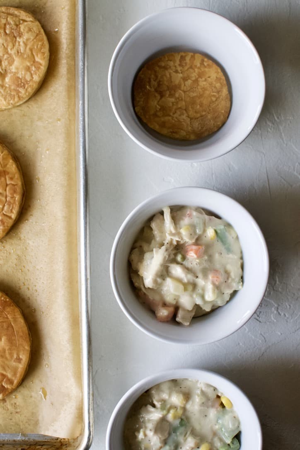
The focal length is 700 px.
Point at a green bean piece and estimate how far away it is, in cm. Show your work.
Position in the image: (223, 237)
Endpoints: (218, 225), (229, 252)
Size in pixels = sqrt((229 - 218)**2 + (252 - 225)**2) = 29 px
True size ~ 2.2 cm
Distance from the camera = focal length * true size / size in pixels = 700 * 2.2 / 29 = 53.1 cm
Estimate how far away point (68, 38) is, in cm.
56.9
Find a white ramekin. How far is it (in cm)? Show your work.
Position in the image: (222, 314)
Endpoints: (110, 272), (268, 265)
Size in pixels = sqrt((268 - 110)**2 + (272 - 265)**2) = 158 px
True size ~ 11.7 cm
Distance from the camera = focal length * true size / size in pixels = 700 * 11.7 / 158 = 51.8 cm
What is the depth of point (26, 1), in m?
0.575
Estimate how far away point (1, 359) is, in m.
0.570
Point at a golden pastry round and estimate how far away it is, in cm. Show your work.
Position in the image: (182, 95)
Endpoints: (134, 83), (229, 108)
Size in pixels = sqrt((229 - 134)**2 + (108 - 83)**2) = 98 px
True size ~ 7.7 cm
Distance from the camera = focal length * true size / size in pixels = 700 * 7.7 / 98 = 55.0 cm
